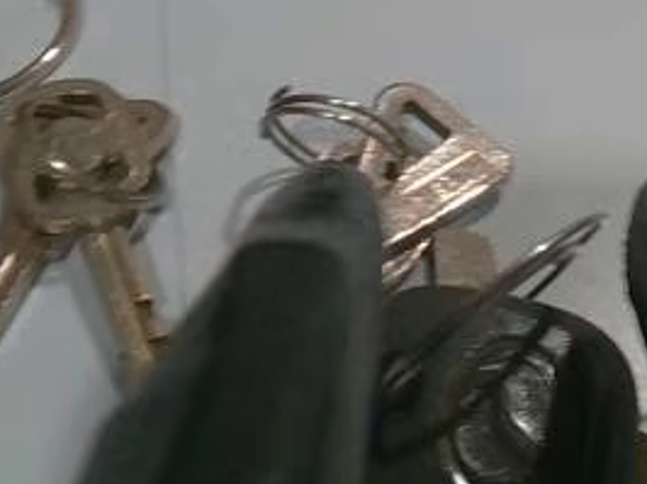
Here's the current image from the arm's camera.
The distance from the camera to the spot at pixel column 62, row 156 is 0.147 metres.
The camera is separated from the spot at pixel column 122, row 188 by 0.144 metres.
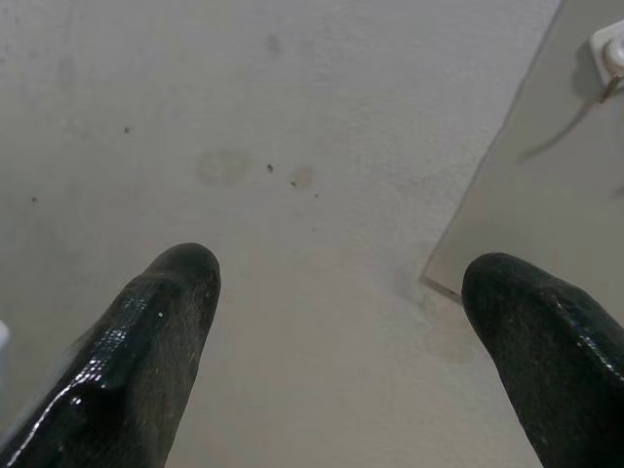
The distance from the camera to the spot at pixel column 283, row 43 is 0.395 metres.
The camera is separated from the spot at pixel column 270, row 19 by 0.400 metres.
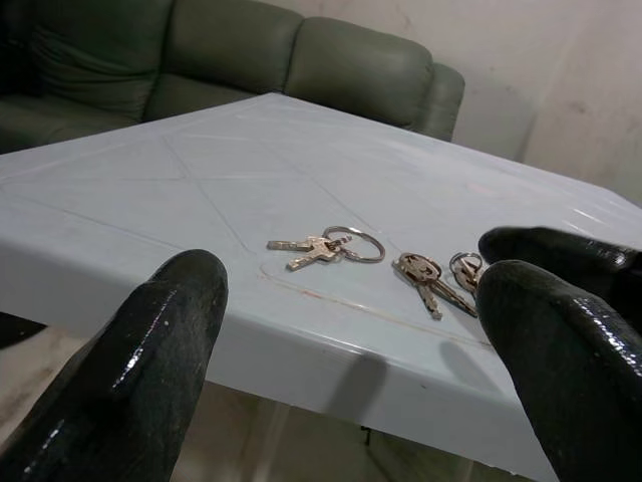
The distance from the camera to the spot at pixel column 157, row 458 is 0.067 metres.
The camera is separated from the spot at pixel column 280, row 230 by 0.262 metres.
